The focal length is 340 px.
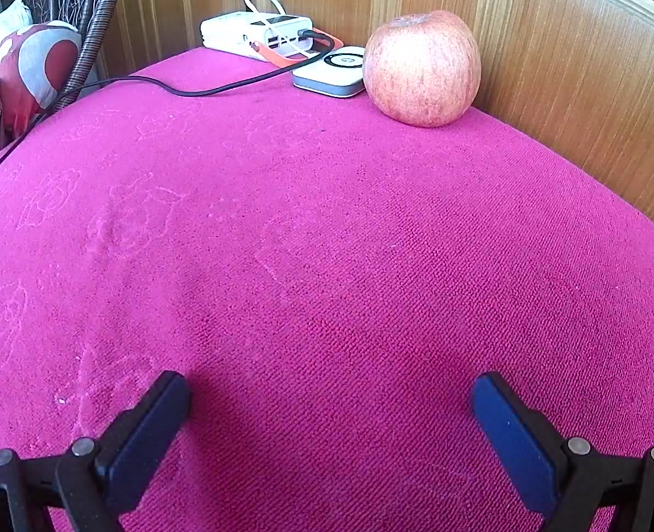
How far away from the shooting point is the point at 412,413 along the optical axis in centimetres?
10.5

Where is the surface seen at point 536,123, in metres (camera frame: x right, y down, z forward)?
(0.168, -0.116, 0.217)

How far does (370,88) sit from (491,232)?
126mm

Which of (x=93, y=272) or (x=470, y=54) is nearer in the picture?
(x=93, y=272)

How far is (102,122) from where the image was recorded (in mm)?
241

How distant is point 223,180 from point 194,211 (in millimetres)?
27

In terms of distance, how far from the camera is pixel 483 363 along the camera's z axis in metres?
0.12

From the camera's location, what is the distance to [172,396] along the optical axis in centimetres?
9.1

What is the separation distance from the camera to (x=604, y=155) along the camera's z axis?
18.4cm

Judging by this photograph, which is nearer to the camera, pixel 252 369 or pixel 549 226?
pixel 252 369

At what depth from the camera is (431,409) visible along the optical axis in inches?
4.15

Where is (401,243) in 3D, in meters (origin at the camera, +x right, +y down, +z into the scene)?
(0.034, -0.010, 0.150)

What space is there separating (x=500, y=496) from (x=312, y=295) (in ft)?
0.34

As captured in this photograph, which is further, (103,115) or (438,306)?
(103,115)

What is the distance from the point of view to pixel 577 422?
9.6 cm

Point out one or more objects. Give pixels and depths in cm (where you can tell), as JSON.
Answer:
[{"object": "magenta cloth", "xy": [334, 261], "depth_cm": 14.4}, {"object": "black cable", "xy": [203, 91]}]

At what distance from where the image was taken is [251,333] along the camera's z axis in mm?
124

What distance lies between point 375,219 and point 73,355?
0.503 feet
